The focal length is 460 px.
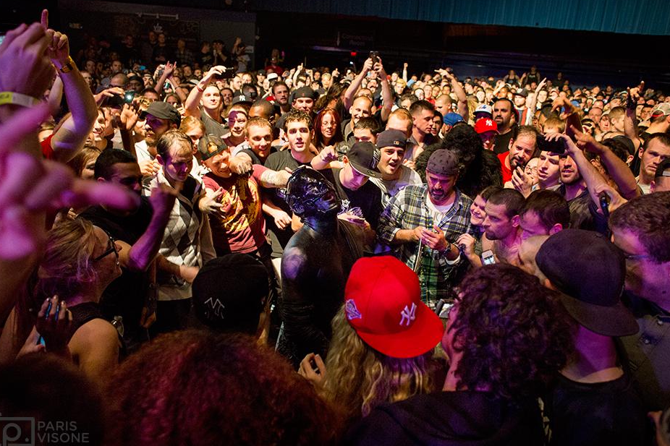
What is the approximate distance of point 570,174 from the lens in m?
3.12

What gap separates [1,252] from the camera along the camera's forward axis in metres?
0.75

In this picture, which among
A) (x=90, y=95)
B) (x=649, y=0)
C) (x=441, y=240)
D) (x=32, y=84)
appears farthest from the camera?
(x=649, y=0)

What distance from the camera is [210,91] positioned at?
524 cm

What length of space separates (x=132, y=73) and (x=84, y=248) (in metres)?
8.47

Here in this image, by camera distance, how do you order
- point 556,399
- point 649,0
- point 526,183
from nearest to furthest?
1. point 556,399
2. point 526,183
3. point 649,0

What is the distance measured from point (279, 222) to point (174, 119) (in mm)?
1472

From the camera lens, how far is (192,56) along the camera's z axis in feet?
45.2

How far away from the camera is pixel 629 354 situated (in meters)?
1.70

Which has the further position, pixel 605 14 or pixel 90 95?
pixel 605 14

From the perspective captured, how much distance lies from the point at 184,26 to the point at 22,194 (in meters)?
15.3

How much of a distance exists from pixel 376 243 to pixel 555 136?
1261mm

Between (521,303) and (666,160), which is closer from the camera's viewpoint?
(521,303)

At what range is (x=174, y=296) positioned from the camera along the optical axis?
8.50 ft

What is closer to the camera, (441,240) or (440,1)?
(441,240)

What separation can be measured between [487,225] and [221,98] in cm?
392

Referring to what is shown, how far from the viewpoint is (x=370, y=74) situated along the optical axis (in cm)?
1116

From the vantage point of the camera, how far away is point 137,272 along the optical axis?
214 centimetres

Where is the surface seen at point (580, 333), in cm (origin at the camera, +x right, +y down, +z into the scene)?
(79, 36, 147)

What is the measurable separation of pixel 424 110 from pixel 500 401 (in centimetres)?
371

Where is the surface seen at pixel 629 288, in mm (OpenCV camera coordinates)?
(1160, 257, 1788)

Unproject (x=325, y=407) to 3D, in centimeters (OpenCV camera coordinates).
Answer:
(-2, 44, 109)

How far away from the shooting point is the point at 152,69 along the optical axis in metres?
13.5
